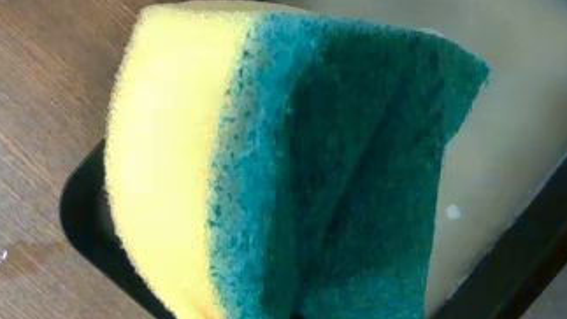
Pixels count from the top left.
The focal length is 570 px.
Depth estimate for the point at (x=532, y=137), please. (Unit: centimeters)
30.9 cm.
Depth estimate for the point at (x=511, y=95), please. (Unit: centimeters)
30.8 cm.
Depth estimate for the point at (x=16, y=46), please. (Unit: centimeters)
29.4 cm.
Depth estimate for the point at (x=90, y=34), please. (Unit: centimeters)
29.7 cm.
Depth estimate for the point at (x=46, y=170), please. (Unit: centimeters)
29.3 cm.
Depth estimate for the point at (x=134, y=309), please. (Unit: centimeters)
29.4 cm.
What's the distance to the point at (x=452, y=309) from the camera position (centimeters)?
30.1 cm.
